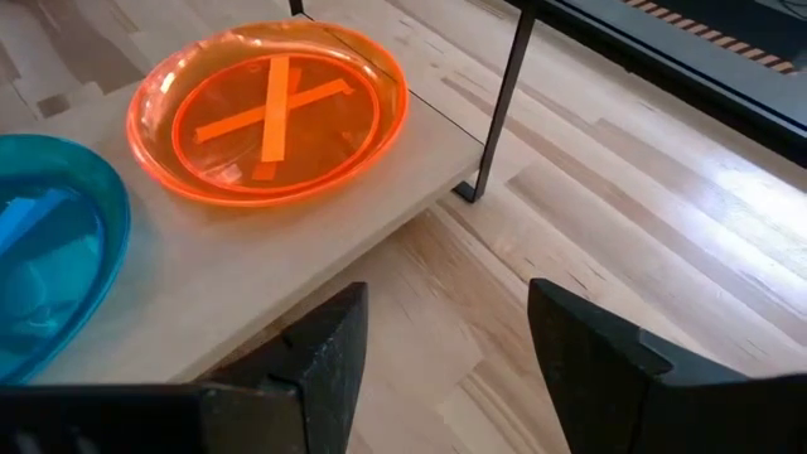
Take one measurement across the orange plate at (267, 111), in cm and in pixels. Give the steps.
Physical size ≈ 15.2 cm
Opposite edges: (136, 157), (399, 69)
Apparent size = √((399 − 136)² + (157 − 69)²) = 277 px
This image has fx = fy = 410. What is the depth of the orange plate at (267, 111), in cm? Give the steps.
Distance from the camera = focal length × physical size ÷ apparent size = 410 × 15.2 ÷ 277 = 22.5 cm
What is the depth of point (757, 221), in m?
0.274
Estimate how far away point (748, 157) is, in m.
0.307
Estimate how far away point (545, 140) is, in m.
0.312
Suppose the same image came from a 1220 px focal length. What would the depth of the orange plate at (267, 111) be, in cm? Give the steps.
Distance from the camera = focal length × physical size ÷ apparent size = 1220 × 15.2 ÷ 277 = 66.9 cm
